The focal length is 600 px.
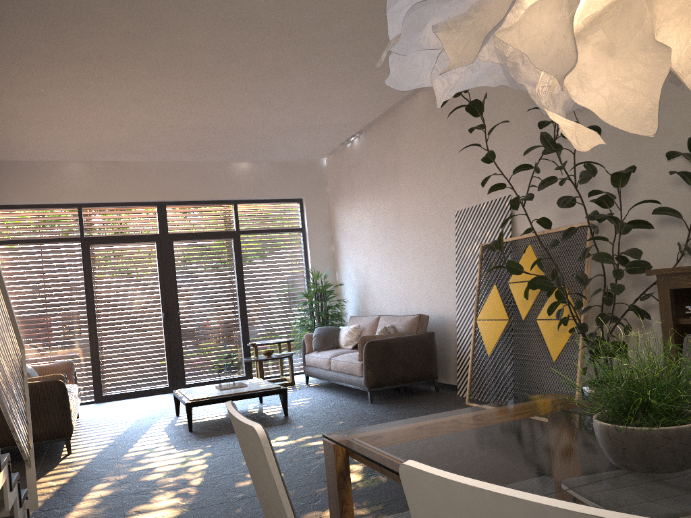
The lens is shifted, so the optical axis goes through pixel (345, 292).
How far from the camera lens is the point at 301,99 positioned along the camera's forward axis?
6639 millimetres

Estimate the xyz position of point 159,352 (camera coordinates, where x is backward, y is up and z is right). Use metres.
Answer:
(-9.07, -0.92, -2.82)

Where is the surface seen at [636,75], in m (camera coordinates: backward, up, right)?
(-1.22, 0.44, 0.60)

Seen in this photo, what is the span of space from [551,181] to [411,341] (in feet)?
9.53

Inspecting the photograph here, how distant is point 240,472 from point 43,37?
3676 mm

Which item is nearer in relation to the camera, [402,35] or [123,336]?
[402,35]

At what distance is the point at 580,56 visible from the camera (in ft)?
4.01

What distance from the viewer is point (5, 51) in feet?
15.9

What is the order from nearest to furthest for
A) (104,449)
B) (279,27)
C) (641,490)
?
1. (641,490)
2. (279,27)
3. (104,449)

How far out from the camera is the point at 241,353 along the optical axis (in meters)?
9.55

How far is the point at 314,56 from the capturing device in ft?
18.1

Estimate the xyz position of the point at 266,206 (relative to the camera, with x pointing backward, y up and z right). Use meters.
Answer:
(-9.82, 1.41, -1.30)

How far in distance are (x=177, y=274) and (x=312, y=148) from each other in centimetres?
284

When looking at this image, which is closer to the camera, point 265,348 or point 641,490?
point 641,490

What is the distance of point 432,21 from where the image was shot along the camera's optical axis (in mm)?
1457

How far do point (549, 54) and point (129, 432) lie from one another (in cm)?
596

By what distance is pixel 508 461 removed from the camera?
4.96 feet

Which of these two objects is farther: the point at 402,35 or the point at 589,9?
the point at 402,35

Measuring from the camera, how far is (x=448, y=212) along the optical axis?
22.2 feet

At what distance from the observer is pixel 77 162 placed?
8.60 metres

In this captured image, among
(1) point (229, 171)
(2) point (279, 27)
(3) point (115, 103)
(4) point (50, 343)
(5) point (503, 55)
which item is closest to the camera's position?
(5) point (503, 55)

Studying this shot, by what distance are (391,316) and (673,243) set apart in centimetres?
383

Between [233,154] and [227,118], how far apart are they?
1.66 m
